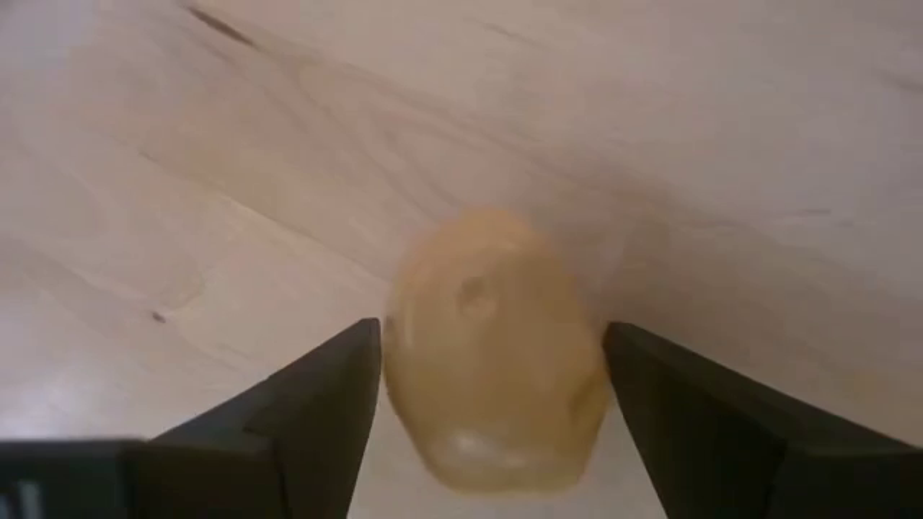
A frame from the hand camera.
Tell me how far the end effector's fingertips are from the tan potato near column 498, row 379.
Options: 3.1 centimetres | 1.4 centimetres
1.4 centimetres
